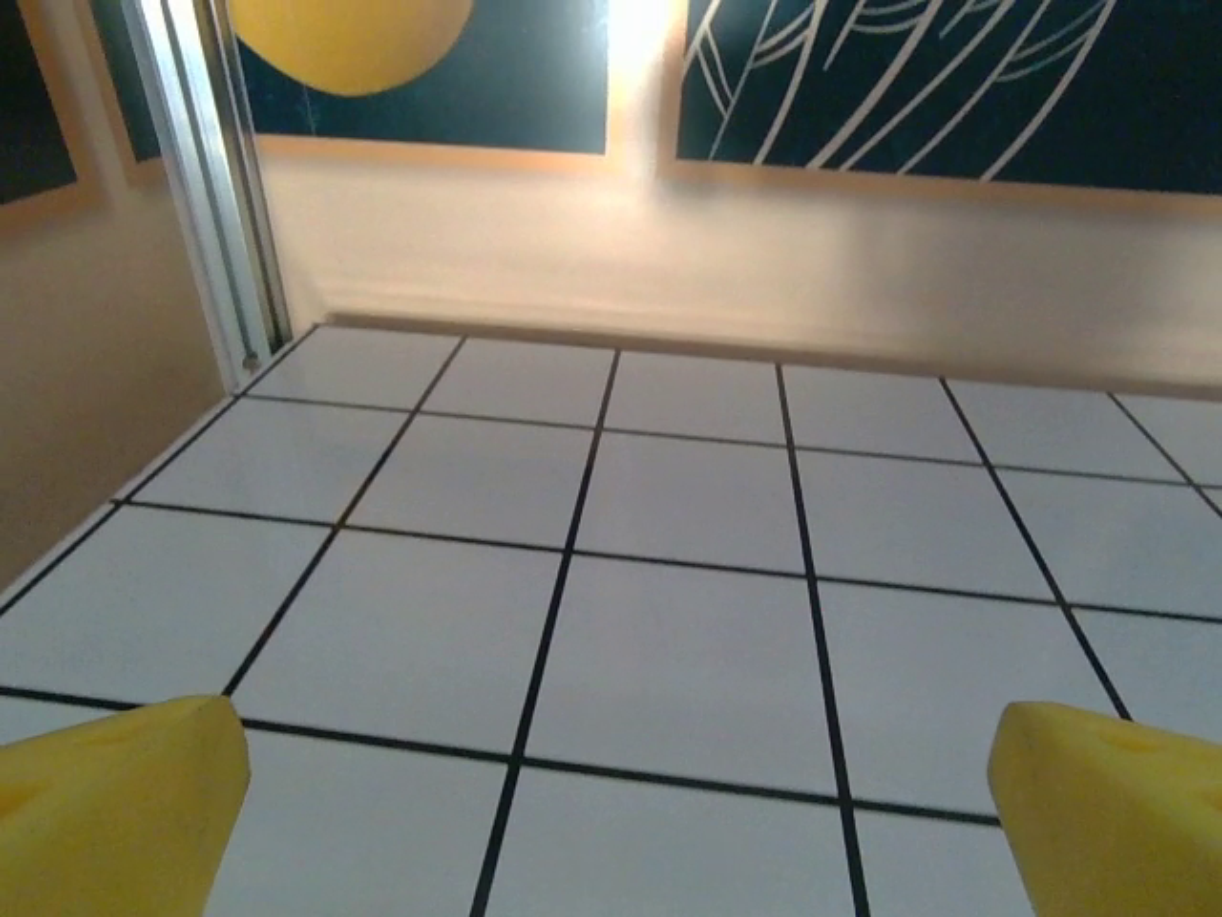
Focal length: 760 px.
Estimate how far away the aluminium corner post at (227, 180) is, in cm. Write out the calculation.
Actual size ≈ 5.1 cm
Edges: (175, 195), (260, 172)
Apparent size = √((260 - 175)² + (195 - 172)²) = 88 px
Depth = focal length × actual size / apparent size = 760 × 5.1 / 88 = 44.0 cm
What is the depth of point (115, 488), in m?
0.390
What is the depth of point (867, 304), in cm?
47.2
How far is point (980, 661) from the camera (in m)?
0.272
